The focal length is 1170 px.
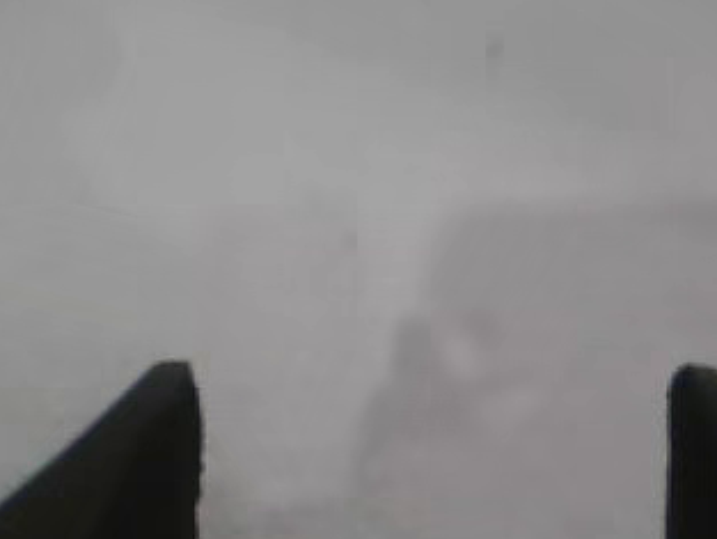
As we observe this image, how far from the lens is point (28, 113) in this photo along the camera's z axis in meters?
0.277

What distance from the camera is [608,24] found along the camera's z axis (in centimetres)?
25.3

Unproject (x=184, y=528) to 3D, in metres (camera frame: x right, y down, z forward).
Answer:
(-0.016, 0.024, 0.118)

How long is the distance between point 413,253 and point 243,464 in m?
0.056

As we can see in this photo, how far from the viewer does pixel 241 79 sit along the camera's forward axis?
0.268m

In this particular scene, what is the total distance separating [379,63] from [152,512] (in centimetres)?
17.0

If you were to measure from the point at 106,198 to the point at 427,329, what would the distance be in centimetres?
7.9

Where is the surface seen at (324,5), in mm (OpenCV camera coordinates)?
(-8, -60, 266)

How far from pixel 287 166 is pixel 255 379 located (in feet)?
0.153

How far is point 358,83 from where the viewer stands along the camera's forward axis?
0.262 m

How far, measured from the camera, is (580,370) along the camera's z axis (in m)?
0.245

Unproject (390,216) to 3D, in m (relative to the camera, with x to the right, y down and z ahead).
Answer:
(0.007, -0.011, 0.256)

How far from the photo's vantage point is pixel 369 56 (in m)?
0.262

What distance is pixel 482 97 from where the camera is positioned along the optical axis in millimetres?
256

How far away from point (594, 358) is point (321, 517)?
6.5cm

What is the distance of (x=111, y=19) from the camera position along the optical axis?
276mm

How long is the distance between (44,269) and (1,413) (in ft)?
0.105

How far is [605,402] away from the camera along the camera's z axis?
24.4cm
